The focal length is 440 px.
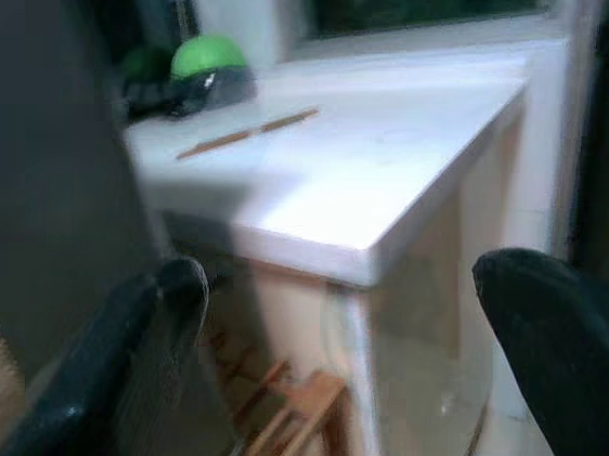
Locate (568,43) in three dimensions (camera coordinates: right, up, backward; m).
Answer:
(0.397, 0.278, -0.657)

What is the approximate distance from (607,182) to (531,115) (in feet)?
0.879

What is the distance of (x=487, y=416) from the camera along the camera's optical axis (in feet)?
3.096

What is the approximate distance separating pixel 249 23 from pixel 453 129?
0.557 metres

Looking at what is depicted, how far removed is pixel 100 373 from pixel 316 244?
0.289 metres

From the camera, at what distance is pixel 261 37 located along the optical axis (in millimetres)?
896

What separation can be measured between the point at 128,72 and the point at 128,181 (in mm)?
754

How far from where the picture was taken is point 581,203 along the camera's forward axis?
0.875 meters

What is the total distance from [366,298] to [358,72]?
1.864 ft

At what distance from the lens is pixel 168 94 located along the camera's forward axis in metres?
0.867

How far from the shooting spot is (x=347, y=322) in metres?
0.390

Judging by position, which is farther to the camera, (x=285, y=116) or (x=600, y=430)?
(x=285, y=116)

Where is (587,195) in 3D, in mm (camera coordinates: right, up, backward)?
(559, 64, -864)

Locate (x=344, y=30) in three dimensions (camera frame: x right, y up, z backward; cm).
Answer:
(8.9, 44.4, -98.7)

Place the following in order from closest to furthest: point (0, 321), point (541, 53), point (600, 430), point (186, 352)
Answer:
point (600, 430) < point (186, 352) < point (0, 321) < point (541, 53)

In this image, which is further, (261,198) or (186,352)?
(261,198)

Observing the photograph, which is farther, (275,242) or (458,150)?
(458,150)

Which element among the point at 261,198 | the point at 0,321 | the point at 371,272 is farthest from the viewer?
the point at 261,198

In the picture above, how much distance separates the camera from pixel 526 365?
82mm

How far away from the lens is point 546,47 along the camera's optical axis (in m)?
0.658

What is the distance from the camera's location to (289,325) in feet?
1.445

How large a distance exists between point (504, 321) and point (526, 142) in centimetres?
73.6

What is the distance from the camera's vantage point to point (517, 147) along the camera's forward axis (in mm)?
733
